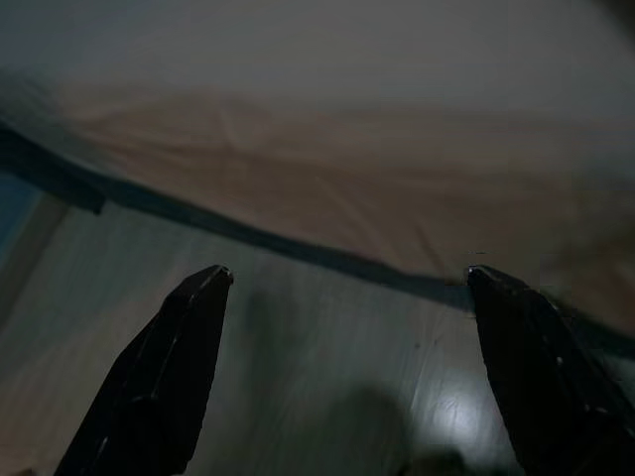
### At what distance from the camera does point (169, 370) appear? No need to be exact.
7 centimetres

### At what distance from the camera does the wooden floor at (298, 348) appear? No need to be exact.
63 centimetres

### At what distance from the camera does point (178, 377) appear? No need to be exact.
7 centimetres

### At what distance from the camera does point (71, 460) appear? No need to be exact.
6 centimetres

